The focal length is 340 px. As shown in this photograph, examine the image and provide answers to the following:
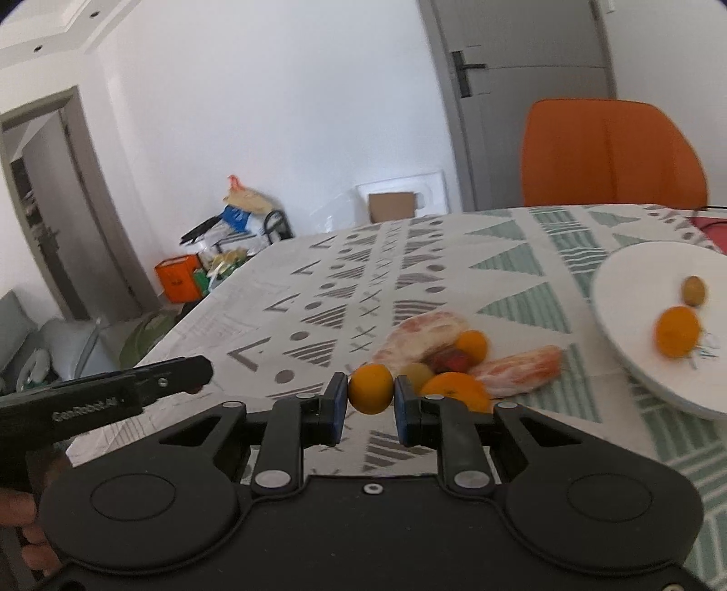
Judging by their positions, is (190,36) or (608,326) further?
(190,36)

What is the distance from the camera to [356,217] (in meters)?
1.63

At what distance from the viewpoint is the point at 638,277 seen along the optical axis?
226 millimetres

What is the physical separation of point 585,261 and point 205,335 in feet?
1.41

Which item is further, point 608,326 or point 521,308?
point 521,308

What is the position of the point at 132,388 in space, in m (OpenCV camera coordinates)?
(-0.112, 0.041, 0.124)

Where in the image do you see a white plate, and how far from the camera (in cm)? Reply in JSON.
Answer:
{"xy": [636, 277], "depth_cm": 22.6}

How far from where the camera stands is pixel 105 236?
2068mm

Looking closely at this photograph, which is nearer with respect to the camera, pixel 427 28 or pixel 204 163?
pixel 427 28

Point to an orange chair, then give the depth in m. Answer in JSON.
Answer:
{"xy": [609, 154], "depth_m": 0.568}

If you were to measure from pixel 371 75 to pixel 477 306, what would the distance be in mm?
1549

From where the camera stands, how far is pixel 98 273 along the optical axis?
7.296 feet

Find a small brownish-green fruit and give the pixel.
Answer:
(694, 291)

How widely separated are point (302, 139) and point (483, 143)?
3.052 feet

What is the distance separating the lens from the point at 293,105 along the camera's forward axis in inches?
60.59

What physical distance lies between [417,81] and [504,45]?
1.529ft

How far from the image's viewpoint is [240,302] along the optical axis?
0.42 meters

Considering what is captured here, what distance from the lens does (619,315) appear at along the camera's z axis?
0.20m

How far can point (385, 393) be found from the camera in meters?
0.12

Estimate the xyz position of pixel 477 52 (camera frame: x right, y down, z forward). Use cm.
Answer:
(47.6, -113.1, 119.3)
